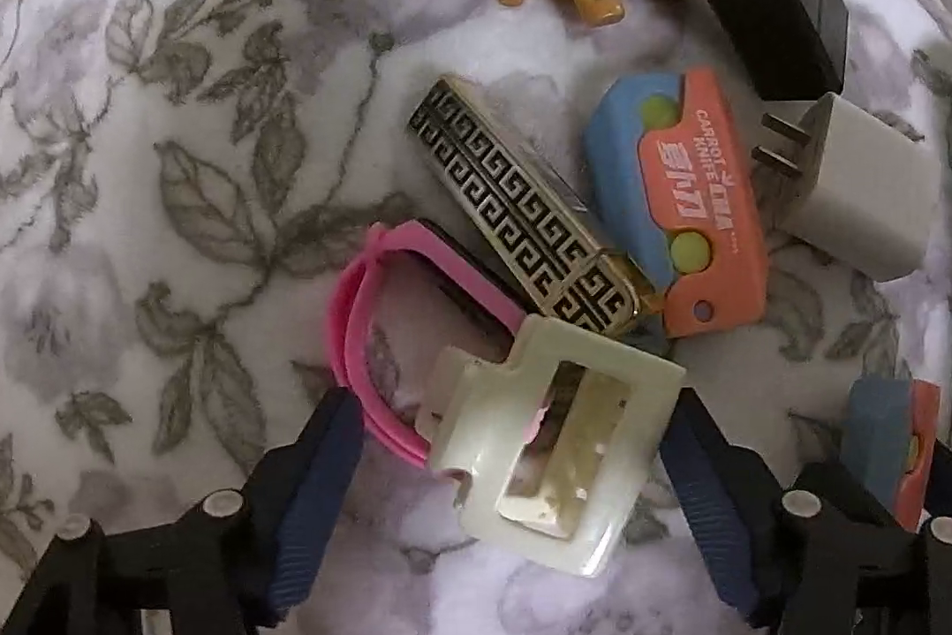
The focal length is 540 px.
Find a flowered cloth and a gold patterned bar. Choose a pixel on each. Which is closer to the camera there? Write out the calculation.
Flowered cloth: at (113, 138), depth ≈ 15.1 cm
Gold patterned bar: at (525, 210), depth ≈ 12.2 cm
Comparison: 12.2 < 15.1
Closer: gold patterned bar
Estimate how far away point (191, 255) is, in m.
0.142
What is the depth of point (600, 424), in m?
0.107
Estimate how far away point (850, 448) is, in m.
0.111
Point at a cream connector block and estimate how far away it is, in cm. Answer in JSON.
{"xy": [564, 525], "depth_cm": 10.3}
